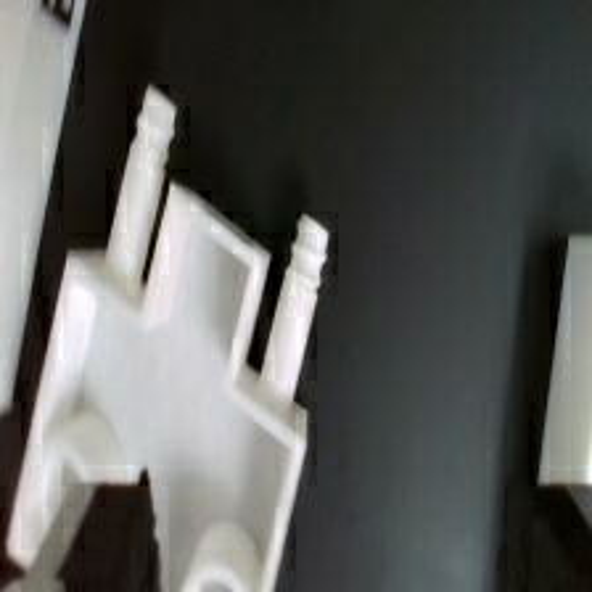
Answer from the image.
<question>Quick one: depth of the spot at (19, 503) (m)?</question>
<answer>Approximately 0.167 m.</answer>
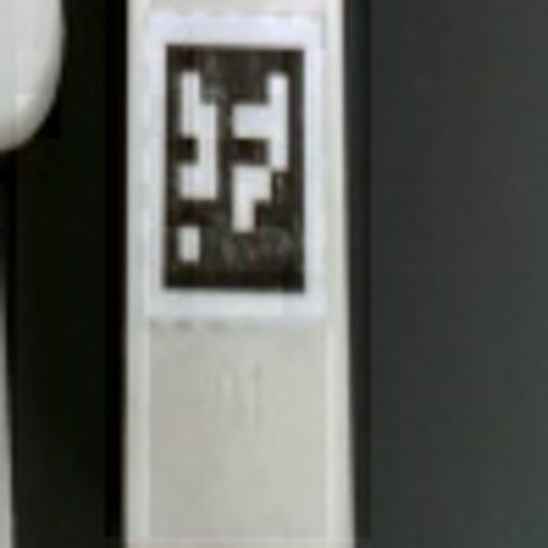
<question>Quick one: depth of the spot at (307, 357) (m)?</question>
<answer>Approximately 0.124 m.</answer>
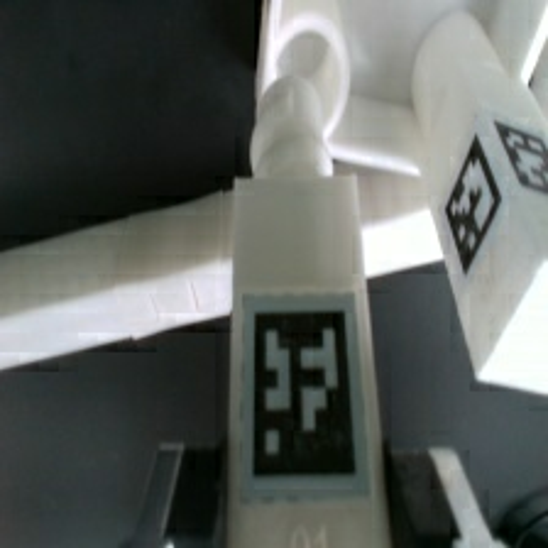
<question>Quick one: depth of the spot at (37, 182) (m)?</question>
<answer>Approximately 0.192 m.</answer>
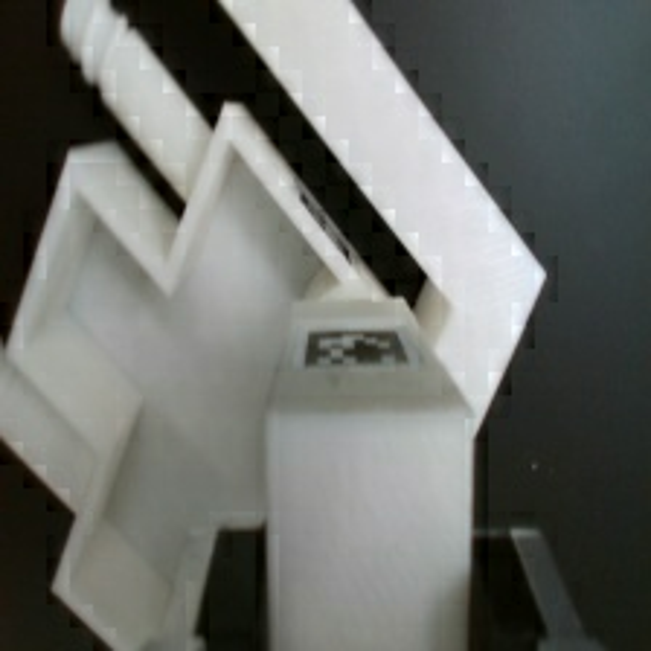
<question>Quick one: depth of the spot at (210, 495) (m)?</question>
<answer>Approximately 0.167 m.</answer>
